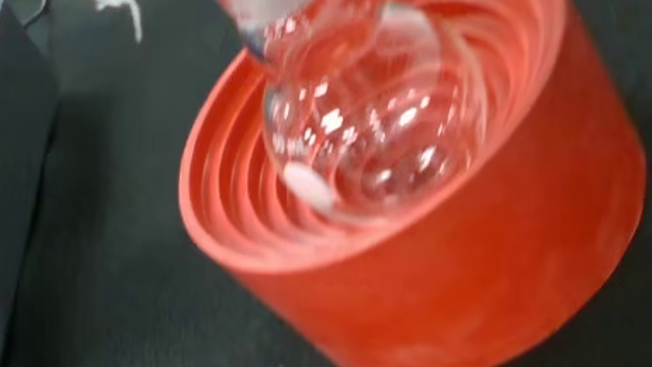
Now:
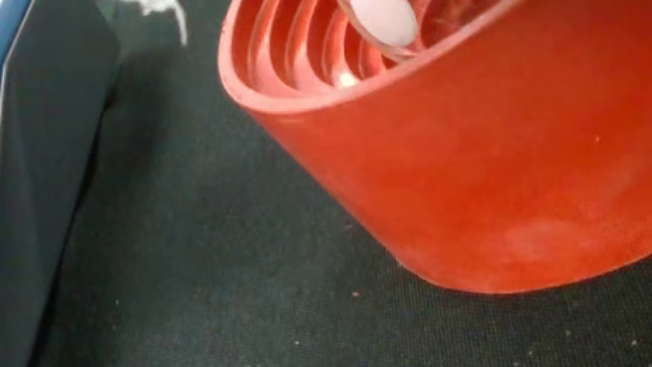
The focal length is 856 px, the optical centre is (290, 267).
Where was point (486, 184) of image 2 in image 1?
[381, 324]
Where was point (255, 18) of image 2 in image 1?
[206, 154]
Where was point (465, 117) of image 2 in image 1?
[367, 288]
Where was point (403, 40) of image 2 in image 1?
[324, 205]
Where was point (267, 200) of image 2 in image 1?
[206, 269]
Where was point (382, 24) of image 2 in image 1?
[308, 196]
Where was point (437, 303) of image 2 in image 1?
out of view
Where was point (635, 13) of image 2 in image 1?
[481, 232]
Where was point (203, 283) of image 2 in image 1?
[151, 339]
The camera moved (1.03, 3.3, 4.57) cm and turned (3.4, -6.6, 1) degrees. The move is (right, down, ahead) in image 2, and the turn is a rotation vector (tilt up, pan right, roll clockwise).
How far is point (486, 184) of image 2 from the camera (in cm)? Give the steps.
In image 1: (381, 324)
Lens distortion: small
With the camera's turn undone = (381, 324) rotated by (-3.4, 6.6, -1) degrees = (485, 374)
Parallax in y = 374 - 184 = 190 px
Pixels from centre = 374 - 267 = 107 px
Depth = (focal length × move down - pixels from centre × move ahead) / parallax = (856 × 3.3 - 107 × 4.57) / 190 = (2824.8 - 488.99) / 190 = 2335.81 / 190 = 12.3 cm
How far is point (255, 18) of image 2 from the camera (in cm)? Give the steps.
In image 1: (206, 154)
Lens distortion: small
With the camera's turn undone = (206, 154) rotated by (-3.4, 6.6, -1) degrees = (304, 206)
Parallax in y = 206 - 18 = 188 px
Pixels from centre = 206 - 267 = -61 px
Depth = (focal length × move down - pixels from centre × move ahead) / parallax = (856 × 3.3 - (-61) × 4.57) / 188 = (2824.8 - (-278.77)) / 188 = 3103.57 / 188 = 16.5 cm
